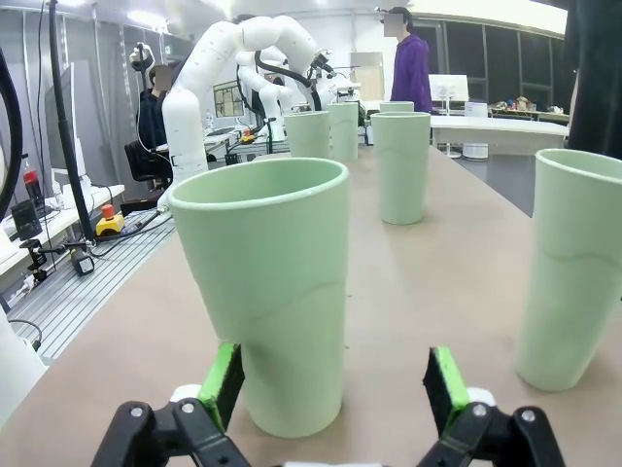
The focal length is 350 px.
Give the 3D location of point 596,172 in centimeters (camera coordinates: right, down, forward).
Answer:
(20.4, -5.3, 18.6)

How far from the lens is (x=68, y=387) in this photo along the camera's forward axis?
0.809 ft

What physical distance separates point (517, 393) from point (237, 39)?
3.526ft

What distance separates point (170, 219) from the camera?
1.002 meters

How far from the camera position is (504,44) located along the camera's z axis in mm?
4731

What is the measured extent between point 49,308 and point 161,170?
7.985ft

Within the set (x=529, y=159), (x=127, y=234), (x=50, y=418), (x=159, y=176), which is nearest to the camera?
(x=50, y=418)

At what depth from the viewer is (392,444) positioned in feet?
0.632

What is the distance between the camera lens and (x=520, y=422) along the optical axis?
0.075m

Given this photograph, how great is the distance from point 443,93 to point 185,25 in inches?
163.61

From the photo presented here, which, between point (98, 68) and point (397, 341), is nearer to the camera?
point (397, 341)

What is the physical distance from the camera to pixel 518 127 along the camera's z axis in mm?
1659

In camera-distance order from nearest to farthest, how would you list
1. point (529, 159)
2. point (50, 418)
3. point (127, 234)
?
point (50, 418) → point (127, 234) → point (529, 159)

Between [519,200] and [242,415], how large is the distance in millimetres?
3725

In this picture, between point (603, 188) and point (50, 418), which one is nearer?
point (603, 188)

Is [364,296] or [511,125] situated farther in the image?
[511,125]

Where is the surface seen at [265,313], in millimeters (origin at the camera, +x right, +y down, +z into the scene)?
(-20, 30, 153)

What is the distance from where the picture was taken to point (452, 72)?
518.5cm

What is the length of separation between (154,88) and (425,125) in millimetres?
2796

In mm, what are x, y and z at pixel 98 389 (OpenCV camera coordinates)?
(-185, 124, 247)

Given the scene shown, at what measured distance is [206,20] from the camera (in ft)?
14.805

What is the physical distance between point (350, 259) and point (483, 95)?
628.7cm

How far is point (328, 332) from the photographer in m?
0.176
